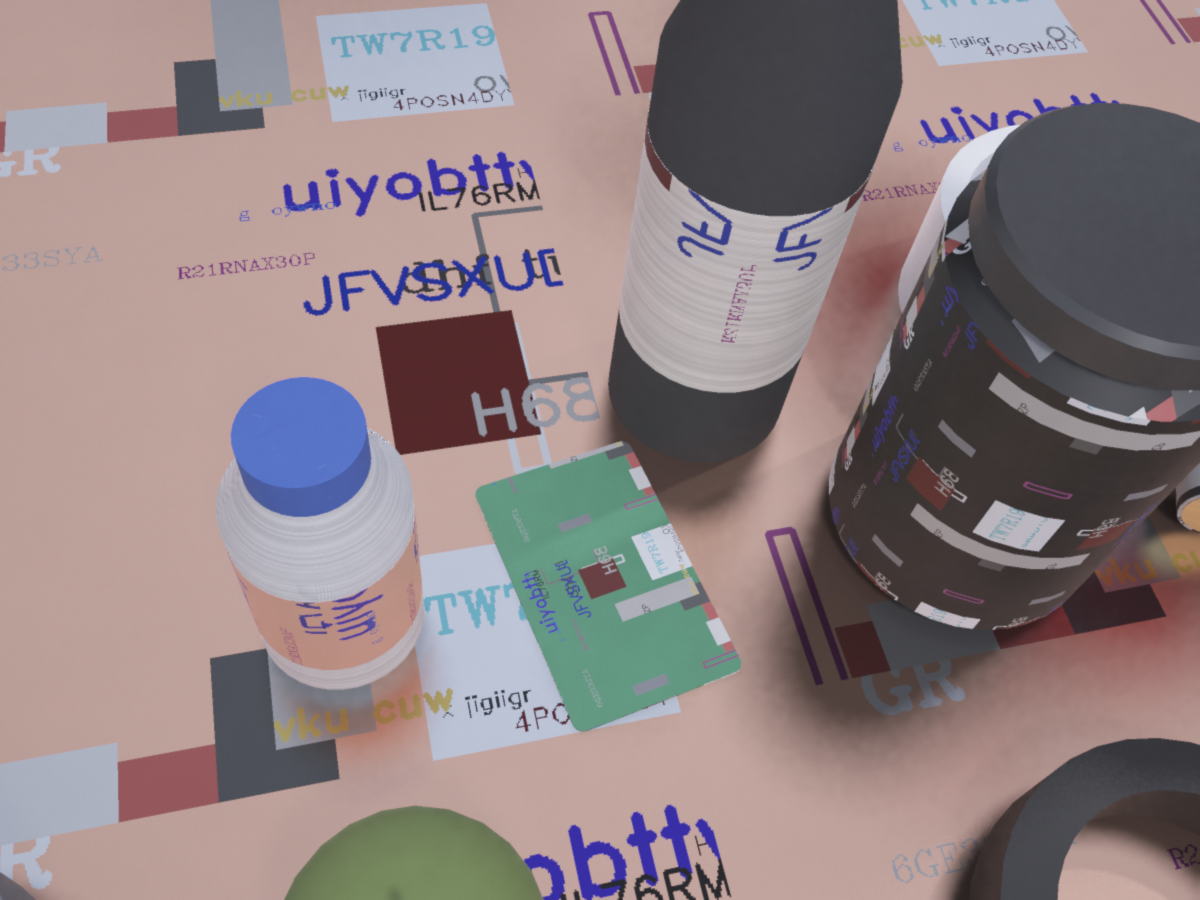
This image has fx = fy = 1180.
Estimate the distance between the camera and the jar at [1035, 373]. Roughly is fine. ~26 centimetres.
Along the viewing direction, how far away is the spot at pixel [983, 545]? Roughly is fine. ~32 centimetres.
Quick check: how far is the bottle at [322, 534] from the spot at pixel [630, 334]? Roughly is fine. ~12 centimetres.
Work out how far the bottle at [322, 534] is from the camera's viewpoint. Roughly is fine. ~27 centimetres.
What's the z-distance of the spot at pixel [294, 653] from the camera? Roughly is fine. ~32 centimetres.
How far off is the card at [605, 585] from whoever took this picture? Roughly is fine. ~36 centimetres.
camera to the spot at pixel [907, 494] distance pls
Roughly is fine. ~32 centimetres.
